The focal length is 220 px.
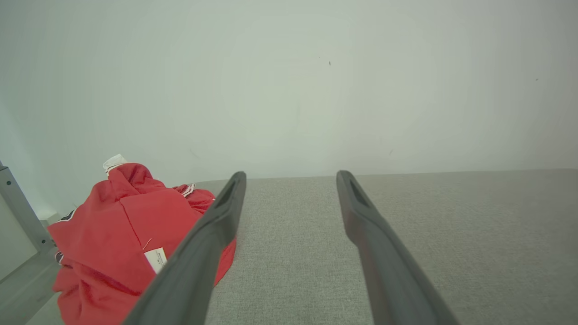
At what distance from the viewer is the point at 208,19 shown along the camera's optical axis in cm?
54.7

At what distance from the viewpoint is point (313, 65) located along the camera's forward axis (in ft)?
1.889

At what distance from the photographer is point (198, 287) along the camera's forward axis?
61 millimetres

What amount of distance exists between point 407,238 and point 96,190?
0.442m

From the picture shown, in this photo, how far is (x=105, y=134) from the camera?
643 mm

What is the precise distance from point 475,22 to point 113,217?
0.839m

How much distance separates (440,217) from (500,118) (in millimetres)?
515

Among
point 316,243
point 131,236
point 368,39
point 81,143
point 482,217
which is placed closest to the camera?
point 131,236

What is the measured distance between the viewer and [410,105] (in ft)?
1.968

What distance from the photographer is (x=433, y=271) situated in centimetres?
23.7

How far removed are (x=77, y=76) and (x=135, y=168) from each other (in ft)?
1.616

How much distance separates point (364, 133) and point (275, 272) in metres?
0.489

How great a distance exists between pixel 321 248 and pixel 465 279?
0.162 meters

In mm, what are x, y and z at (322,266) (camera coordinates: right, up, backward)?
(40, -125, -256)

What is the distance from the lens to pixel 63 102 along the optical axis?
614 millimetres

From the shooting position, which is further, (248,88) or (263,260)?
(248,88)

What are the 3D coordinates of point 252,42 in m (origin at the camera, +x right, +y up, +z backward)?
(-0.091, 0.303, -0.562)

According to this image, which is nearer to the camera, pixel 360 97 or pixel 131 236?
pixel 131 236

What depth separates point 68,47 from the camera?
22.37 inches

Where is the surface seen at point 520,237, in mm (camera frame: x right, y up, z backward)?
(308, -100, -271)

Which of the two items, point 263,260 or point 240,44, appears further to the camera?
point 240,44

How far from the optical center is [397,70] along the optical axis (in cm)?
57.4

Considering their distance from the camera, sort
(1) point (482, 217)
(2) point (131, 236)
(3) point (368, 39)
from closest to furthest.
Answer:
1. (2) point (131, 236)
2. (1) point (482, 217)
3. (3) point (368, 39)
